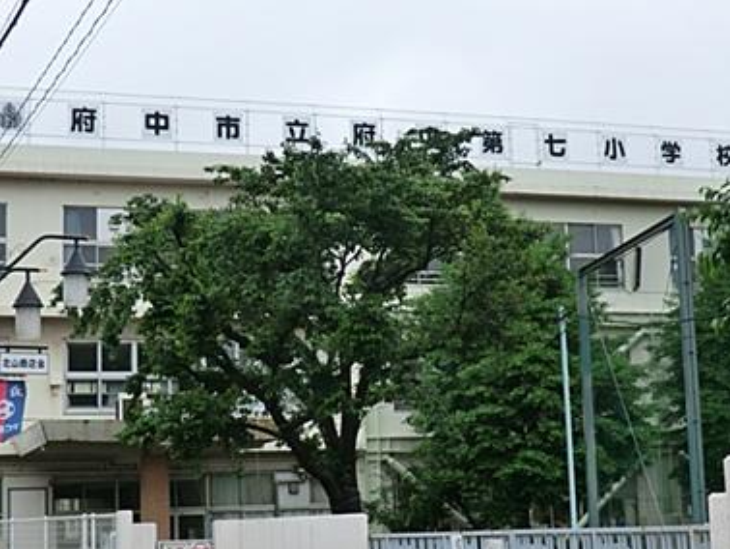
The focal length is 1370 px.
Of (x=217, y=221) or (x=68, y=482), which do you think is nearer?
(x=217, y=221)

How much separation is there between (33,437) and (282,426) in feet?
29.1

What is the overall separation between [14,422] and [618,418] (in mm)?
9215

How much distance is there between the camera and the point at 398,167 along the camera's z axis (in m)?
23.3

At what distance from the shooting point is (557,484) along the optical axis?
1081 inches

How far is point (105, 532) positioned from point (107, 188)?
15161 millimetres

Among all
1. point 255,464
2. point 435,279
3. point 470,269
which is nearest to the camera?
point 470,269

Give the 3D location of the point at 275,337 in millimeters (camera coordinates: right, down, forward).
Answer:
(-1490, 1043, 22876)

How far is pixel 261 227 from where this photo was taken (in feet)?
74.9

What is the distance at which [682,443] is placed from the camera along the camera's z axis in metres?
16.4

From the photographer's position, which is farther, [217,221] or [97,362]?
[97,362]

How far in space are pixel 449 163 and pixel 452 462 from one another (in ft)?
21.8

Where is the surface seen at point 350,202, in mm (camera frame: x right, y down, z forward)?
(-236, -1190, 22626)

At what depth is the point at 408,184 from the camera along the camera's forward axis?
2275cm

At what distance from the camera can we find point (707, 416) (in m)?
25.9

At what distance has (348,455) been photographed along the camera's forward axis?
80.1 ft

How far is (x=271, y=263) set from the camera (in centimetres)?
2283

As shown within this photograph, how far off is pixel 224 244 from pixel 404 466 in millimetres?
13614

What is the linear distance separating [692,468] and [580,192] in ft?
87.3

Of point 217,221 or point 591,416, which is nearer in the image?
point 591,416

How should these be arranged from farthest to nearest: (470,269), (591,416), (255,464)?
(255,464), (470,269), (591,416)

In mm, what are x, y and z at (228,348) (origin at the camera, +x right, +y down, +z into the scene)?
(-2557, 1398, 25900)

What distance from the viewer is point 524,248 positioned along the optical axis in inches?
971
